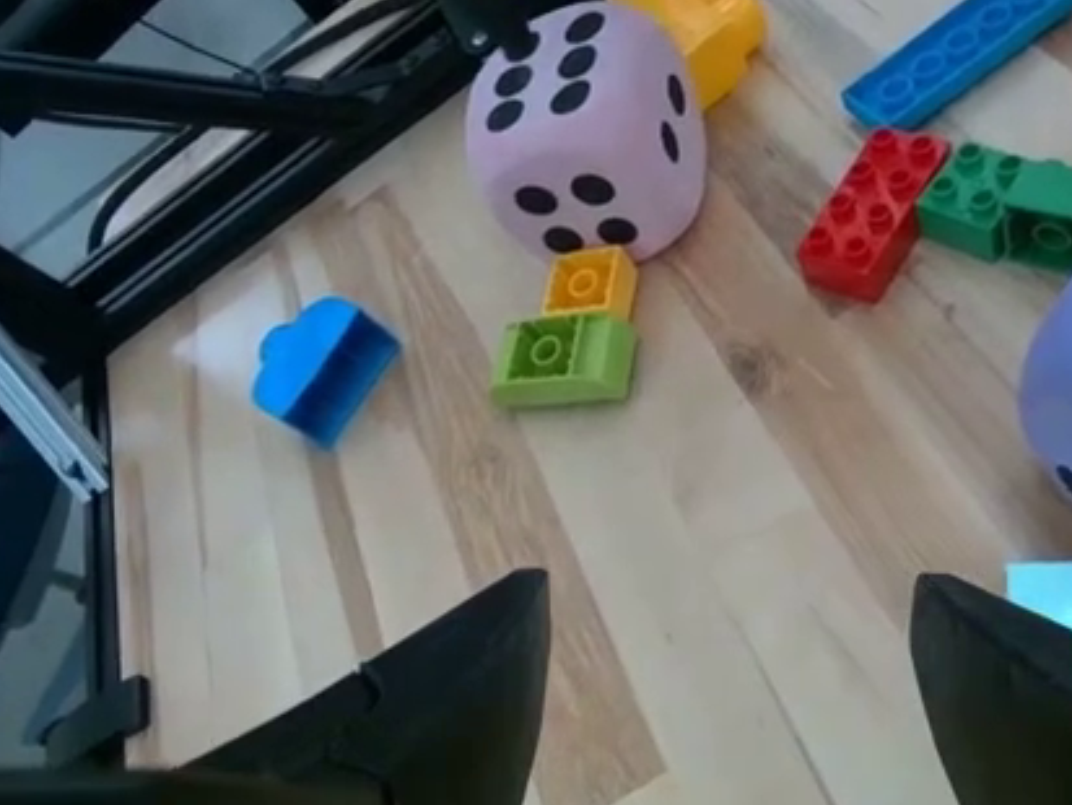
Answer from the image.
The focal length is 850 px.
Numbering them 1 and 2 from the left in this photo, which gets number 1, the pink die at pixel (587,133) or the blue block at pixel (328,351)? -> The blue block
Suppose the pink die at pixel (587,133) and the blue block at pixel (328,351) trade spots. Would the pink die at pixel (587,133) then be the one farther right in the image? -> No
